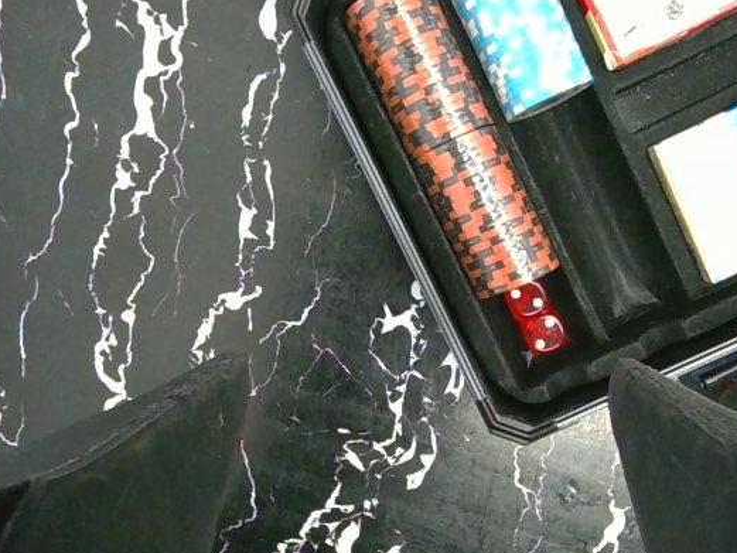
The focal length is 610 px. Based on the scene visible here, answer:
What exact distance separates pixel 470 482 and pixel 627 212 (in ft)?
0.51

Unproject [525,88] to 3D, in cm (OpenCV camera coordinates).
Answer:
(6.3, -7.6, 24.3)

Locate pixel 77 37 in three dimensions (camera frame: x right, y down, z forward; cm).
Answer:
(-14.1, -11.6, 31.7)

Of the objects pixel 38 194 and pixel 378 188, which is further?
pixel 38 194

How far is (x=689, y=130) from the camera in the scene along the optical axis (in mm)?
245

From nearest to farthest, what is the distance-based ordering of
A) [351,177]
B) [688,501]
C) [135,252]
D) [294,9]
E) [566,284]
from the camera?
[688,501]
[294,9]
[566,284]
[351,177]
[135,252]

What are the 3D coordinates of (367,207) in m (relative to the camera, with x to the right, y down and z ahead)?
(0.000, -0.034, 0.303)

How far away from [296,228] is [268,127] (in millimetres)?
50

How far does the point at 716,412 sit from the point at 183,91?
28.4 cm

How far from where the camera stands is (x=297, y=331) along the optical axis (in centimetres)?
31.4

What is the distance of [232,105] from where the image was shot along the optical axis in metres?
0.31

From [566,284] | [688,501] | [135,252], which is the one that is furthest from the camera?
[135,252]

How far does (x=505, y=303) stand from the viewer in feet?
0.91

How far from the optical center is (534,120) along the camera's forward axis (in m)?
0.28

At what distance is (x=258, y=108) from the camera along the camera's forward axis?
0.31 m

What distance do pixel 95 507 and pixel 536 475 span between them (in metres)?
0.26

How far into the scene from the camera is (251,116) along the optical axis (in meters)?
0.31

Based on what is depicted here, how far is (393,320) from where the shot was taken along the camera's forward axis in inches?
12.04

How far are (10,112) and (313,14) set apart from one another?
17.4 cm

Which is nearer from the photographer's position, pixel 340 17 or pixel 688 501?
pixel 688 501

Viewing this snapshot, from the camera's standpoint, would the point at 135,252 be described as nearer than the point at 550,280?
No

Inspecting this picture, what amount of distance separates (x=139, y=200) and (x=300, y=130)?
0.292 feet

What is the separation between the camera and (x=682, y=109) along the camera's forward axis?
10.30 inches
